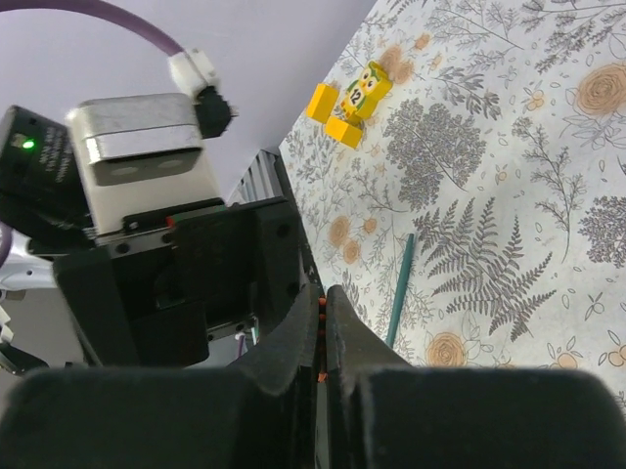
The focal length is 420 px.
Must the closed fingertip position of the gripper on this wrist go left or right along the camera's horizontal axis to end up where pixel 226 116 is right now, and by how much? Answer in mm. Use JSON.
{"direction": "left", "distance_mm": 38}

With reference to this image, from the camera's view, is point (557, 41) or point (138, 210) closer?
point (138, 210)

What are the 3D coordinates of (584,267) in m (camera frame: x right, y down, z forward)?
(0.186, 0.022, 0.282)

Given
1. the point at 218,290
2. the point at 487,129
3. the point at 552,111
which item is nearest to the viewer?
the point at 218,290

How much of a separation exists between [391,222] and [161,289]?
29.0cm

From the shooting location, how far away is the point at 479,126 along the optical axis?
386 millimetres

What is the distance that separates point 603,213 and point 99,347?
31.2cm

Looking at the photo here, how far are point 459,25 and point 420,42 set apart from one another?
0.180 ft

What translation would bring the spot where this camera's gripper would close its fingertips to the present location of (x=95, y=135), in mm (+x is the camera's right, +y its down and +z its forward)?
(-81, -55, 3)

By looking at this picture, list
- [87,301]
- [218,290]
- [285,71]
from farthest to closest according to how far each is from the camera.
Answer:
[285,71] > [218,290] > [87,301]

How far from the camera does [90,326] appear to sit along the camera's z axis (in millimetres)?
178

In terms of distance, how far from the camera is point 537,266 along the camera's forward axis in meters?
0.31

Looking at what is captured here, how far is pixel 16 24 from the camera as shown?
0.56 meters

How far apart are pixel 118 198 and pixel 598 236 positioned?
29.4 centimetres

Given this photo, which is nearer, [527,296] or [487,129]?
[527,296]

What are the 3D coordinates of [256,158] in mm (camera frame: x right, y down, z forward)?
(-103, -140, 786)

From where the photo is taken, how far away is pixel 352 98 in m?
0.54

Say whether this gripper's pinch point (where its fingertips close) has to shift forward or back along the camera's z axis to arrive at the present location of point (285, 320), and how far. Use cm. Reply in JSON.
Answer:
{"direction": "back", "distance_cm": 4.4}

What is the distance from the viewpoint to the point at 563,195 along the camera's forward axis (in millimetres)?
306

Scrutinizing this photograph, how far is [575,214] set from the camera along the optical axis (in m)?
0.29

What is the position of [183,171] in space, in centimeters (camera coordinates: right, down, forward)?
(-5.8, -2.8, 19.1)

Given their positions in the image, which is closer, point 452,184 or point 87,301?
point 87,301

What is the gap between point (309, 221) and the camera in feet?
1.91

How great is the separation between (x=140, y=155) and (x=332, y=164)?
42.6 cm

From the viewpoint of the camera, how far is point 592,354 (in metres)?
0.26

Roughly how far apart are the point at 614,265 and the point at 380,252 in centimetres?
22.2

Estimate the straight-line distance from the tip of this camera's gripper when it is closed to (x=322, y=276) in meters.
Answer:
0.38
